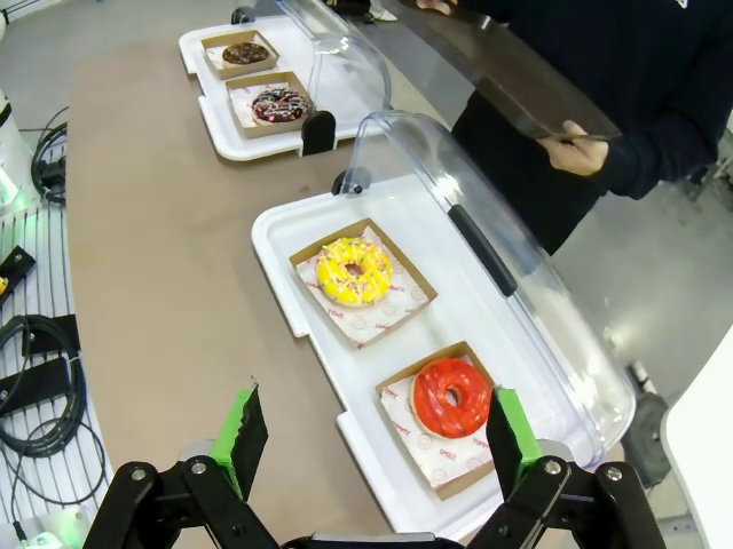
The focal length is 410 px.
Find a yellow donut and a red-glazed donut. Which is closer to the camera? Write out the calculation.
Yellow donut: pixel (352, 265), depth ≈ 51.2 cm
Red-glazed donut: pixel (451, 376), depth ≈ 45.2 cm
Comparison: 45.2 < 51.2
Answer: red-glazed donut
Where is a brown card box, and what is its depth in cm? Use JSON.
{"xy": [462, 349], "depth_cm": 48.1}
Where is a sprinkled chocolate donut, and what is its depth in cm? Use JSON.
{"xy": [245, 52], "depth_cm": 70.1}
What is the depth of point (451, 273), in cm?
55.9
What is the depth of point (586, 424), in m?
0.298
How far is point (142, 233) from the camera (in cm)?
50.6
